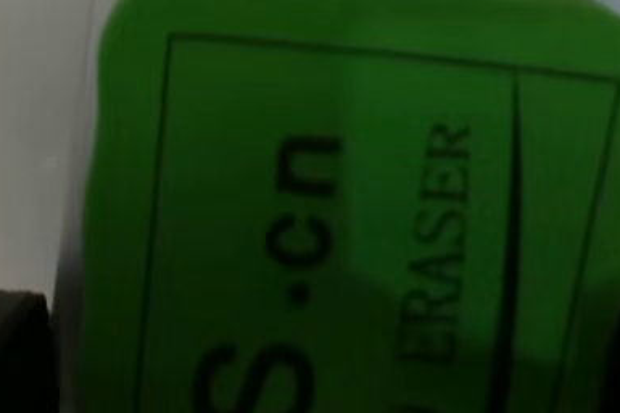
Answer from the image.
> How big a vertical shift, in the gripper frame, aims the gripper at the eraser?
up by 1.0in
